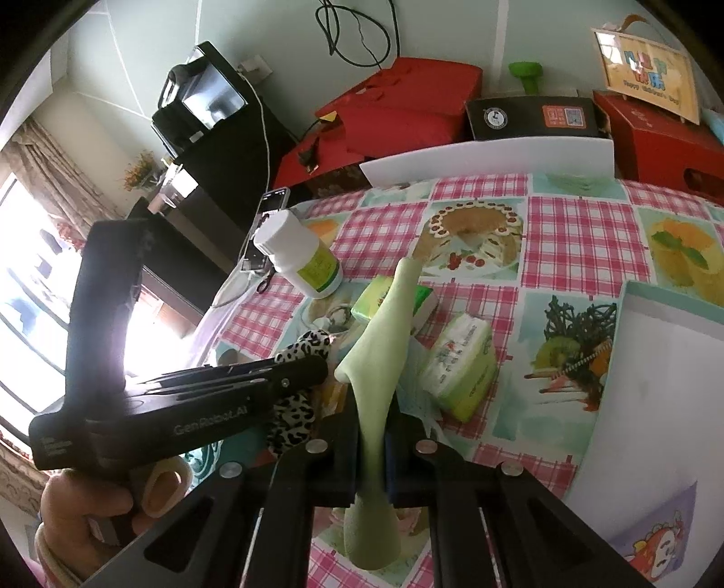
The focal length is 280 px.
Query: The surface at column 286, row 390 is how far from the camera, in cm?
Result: 15.1
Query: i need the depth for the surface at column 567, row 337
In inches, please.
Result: 6.3
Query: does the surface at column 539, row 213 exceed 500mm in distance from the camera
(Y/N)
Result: N
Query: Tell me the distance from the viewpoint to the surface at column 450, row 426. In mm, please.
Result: 172
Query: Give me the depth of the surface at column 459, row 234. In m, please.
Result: 0.269
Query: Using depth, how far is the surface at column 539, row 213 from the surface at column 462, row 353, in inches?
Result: 7.9
